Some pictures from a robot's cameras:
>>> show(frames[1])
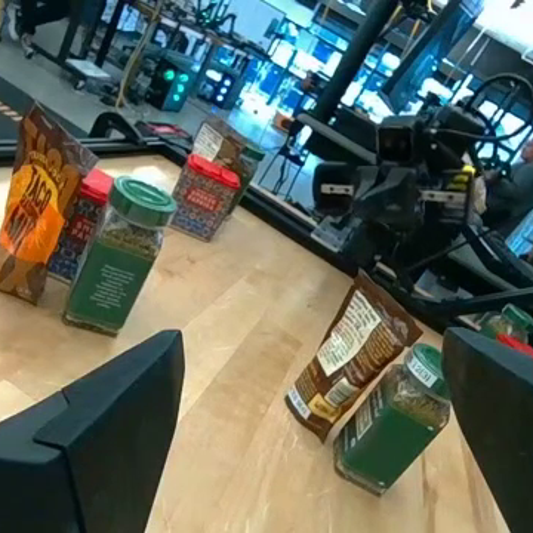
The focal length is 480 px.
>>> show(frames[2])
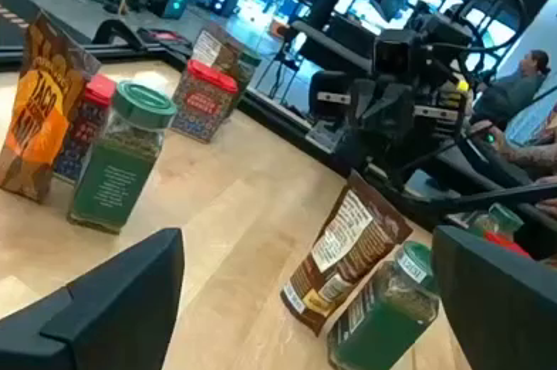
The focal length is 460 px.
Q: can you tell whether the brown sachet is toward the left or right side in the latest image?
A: Right
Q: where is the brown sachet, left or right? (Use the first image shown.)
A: Right
